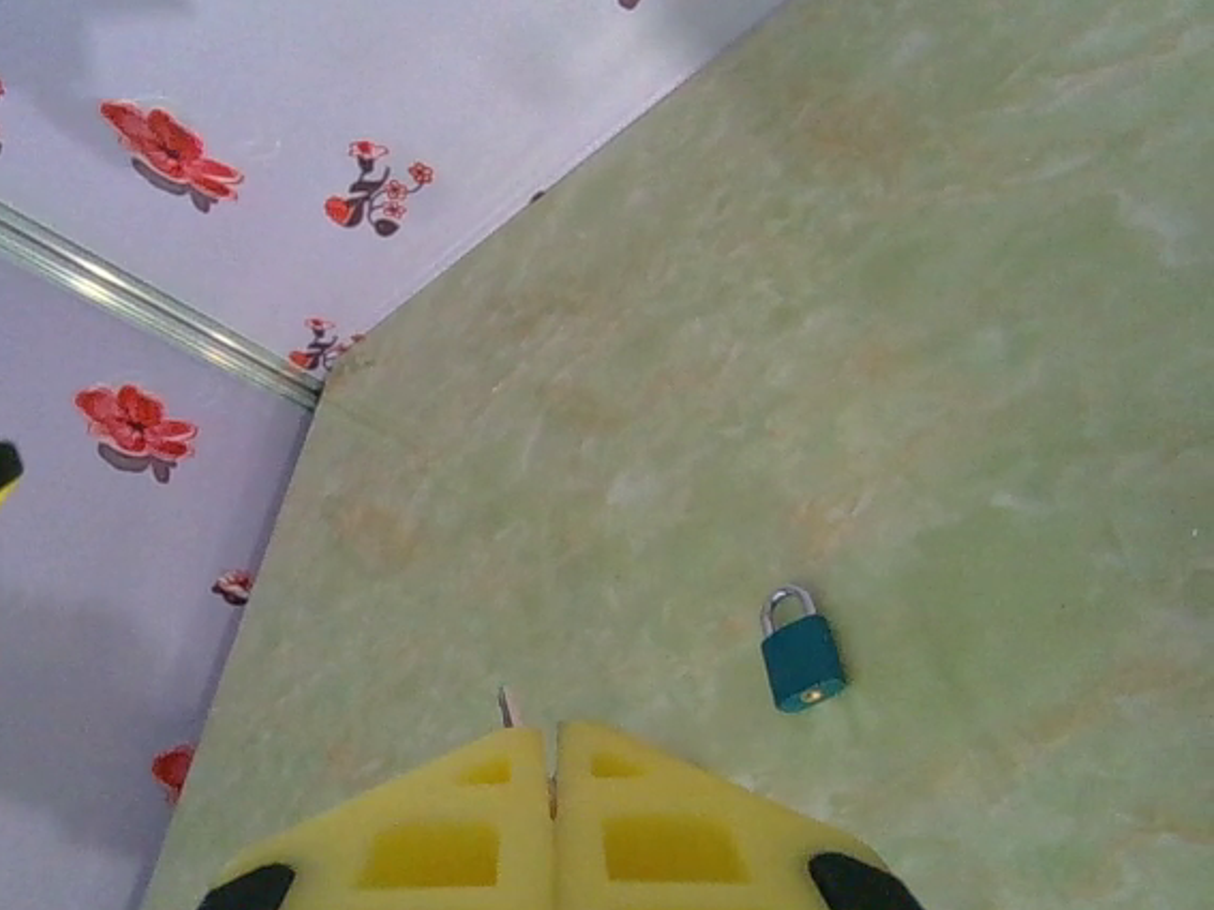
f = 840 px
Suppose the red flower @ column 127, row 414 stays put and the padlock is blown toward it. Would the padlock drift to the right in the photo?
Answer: No
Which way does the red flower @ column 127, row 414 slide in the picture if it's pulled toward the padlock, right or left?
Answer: Right
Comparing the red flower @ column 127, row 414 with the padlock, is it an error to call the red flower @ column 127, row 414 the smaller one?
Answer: Yes
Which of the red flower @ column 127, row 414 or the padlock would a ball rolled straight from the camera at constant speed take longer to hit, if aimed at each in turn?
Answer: The red flower
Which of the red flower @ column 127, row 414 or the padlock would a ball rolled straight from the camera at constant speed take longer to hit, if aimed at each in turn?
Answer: The red flower
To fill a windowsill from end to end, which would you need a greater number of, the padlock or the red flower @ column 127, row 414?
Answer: The padlock
